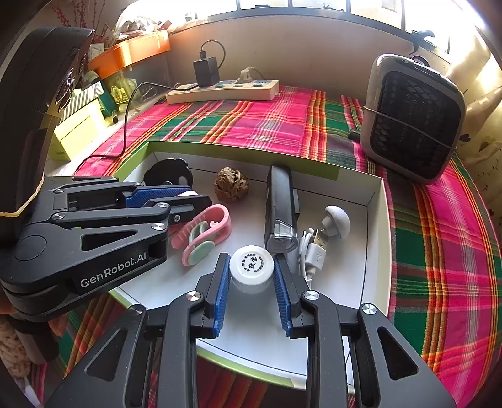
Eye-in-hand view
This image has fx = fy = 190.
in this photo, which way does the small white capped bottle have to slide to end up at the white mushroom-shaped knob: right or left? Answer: Right
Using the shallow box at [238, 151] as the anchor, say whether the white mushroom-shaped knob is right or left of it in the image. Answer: Right
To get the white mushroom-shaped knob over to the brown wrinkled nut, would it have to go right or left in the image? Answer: Left
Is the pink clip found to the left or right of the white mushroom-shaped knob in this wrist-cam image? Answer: Left
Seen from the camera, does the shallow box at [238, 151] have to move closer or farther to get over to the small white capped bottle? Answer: Closer
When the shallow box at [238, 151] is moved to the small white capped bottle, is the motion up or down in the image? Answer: Down
